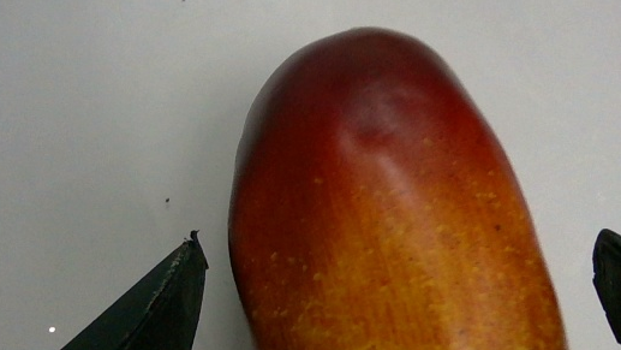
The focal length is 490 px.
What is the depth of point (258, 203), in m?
0.09
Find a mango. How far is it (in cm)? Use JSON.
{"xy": [390, 254], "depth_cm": 7.6}
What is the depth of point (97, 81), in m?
0.17
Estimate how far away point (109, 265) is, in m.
0.14
